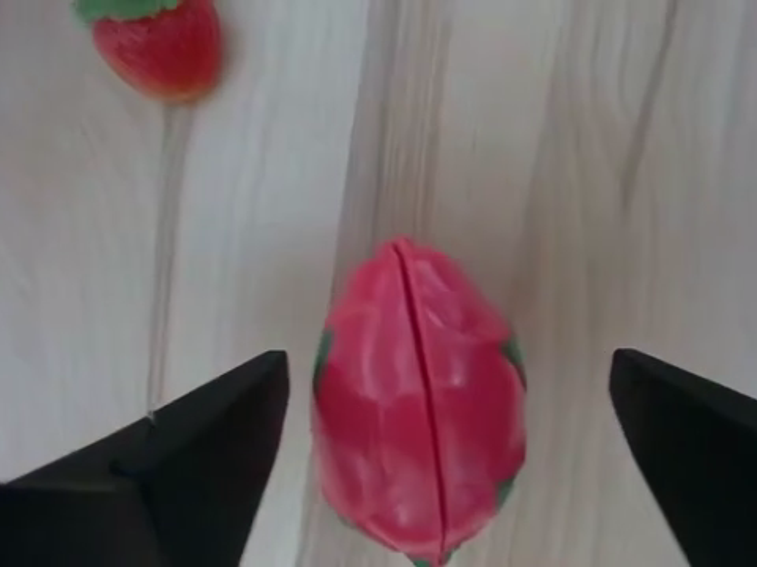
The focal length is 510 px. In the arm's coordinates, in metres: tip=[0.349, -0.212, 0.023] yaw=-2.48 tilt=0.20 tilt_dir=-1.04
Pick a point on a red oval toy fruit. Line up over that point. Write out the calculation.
Red oval toy fruit: pixel (420, 400)
Going straight down, the gripper lands at: (455, 377)
Error right in the picture ≈ -0.009 m
Error up in the picture ≈ 0.003 m
Picture right, in the arm's axes = (cos(yaw), sin(yaw)) = (cos(-2.48), sin(-2.48)) = (-0.789, -0.614)
Picture up, in the arm's axes = (-sin(yaw), cos(yaw)) = (0.614, -0.789)
Move = error right · picture right + error up · picture up = -0.009 · (-0.789, -0.614) + 0.003 · (0.614, -0.789) = (0.009, 0.003) m
Goal = tip + move = (0.349, -0.212) + (0.009, 0.003) = (0.358, -0.209) m
Distance to move = √(0.009² + 0.003²) = 0.009 m
Lined up to begin with (within 0.02 m)? 0.009 < 0.02, so yes
